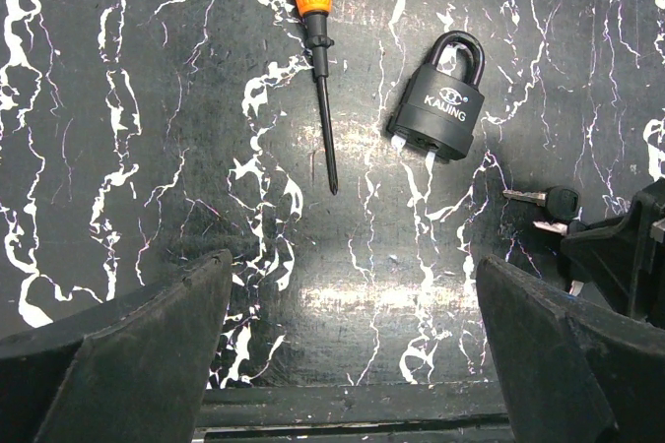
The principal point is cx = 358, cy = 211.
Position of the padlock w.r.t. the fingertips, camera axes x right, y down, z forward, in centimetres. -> [5.6, -8.3, 13.8]
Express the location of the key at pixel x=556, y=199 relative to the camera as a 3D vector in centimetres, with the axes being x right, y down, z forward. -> [15.2, -0.9, 32.8]
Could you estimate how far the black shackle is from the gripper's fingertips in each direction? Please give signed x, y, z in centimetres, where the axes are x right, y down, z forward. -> [7.1, -14.3, 15.5]
